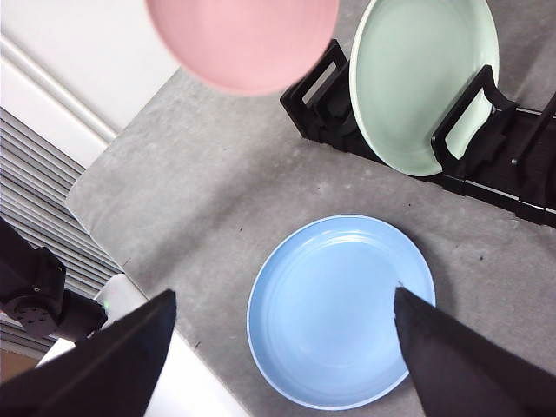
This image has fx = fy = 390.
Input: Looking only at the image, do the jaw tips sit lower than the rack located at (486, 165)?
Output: Yes
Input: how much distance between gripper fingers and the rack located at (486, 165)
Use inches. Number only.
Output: 14.4
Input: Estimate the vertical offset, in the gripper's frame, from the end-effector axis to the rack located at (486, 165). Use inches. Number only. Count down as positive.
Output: 1.4
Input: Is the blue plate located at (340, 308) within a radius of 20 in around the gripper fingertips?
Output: Yes
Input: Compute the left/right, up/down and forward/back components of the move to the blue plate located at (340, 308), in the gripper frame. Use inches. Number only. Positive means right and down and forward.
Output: (2.3, 6.8, 9.3)
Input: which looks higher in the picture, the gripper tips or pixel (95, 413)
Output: The gripper tips
